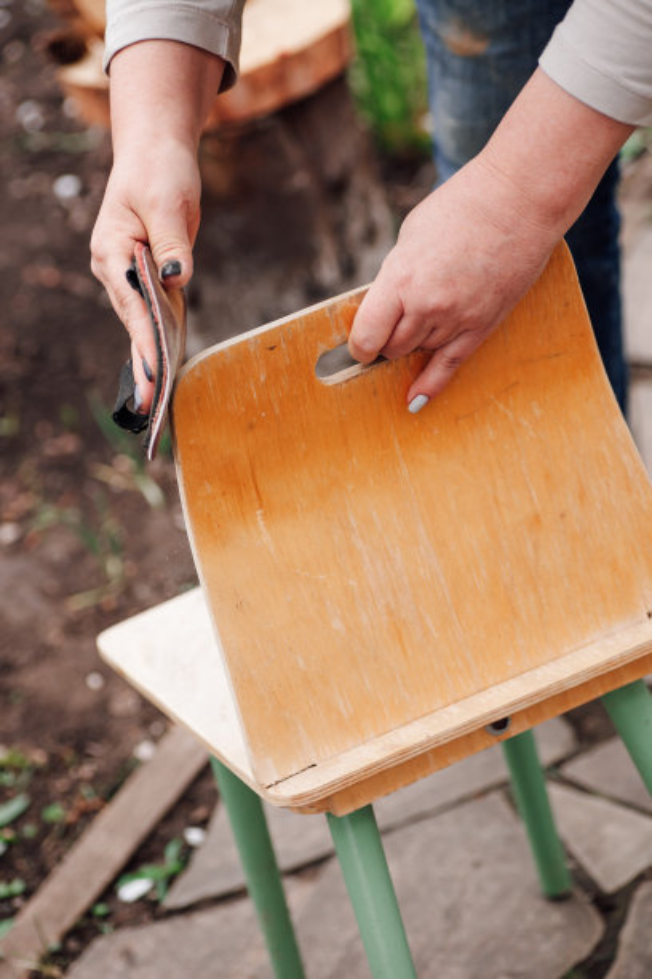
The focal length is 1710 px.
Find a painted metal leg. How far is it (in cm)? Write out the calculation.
Location: (537, 815)
Opposite edges: (516, 735), (558, 898)
Size in the image = √((558 − 516)² + (898 − 735)²) = 168 px
True size ≈ 12.5 cm
Depth = focal length × true size / size in the image = 1710 × 12.5 / 168 = 127.2 cm
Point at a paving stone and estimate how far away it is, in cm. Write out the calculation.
Location: (315, 831)
Opposite edges: (165, 901), (574, 738)
Size in the image = √((574 − 165)² + (901 − 738)²) = 440 px
True size ≈ 38.6 cm
Depth = focal length × true size / size in the image = 1710 × 38.6 / 440 = 150.0 cm
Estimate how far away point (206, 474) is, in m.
0.932
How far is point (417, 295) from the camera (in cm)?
93.4
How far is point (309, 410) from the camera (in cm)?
94.6
